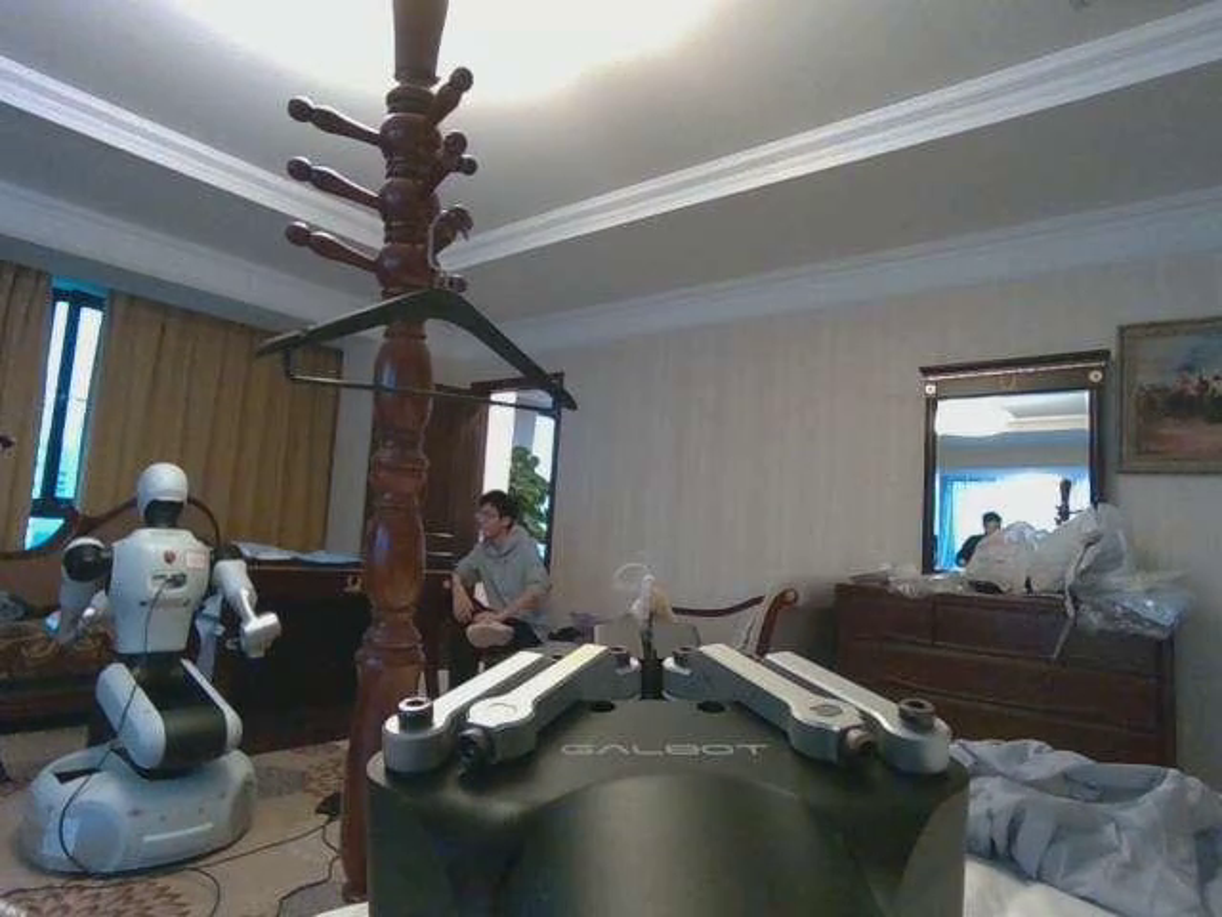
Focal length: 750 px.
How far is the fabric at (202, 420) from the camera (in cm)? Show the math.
Physical size ~ 156.7 cm
Opposite edges: (96, 403), (333, 442)
Apparent size = sqrt((333 - 96)**2 + (442 - 403)**2) = 240 px
Distance from the camera = focal length * physical size / apparent size = 750 * 156.7 / 240 = 489.7 cm
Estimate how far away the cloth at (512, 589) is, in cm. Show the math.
Physical size ~ 36.0 cm
Opposite edges: (493, 609), (541, 561)
Apparent size = sqrt((541 - 493)**2 + (609 - 561)**2) = 68 px
Distance from the camera = focal length * physical size / apparent size = 750 * 36.0 / 68 = 397.1 cm
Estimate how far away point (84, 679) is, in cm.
317.8
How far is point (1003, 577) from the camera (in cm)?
291.0
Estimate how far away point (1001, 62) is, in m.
2.394
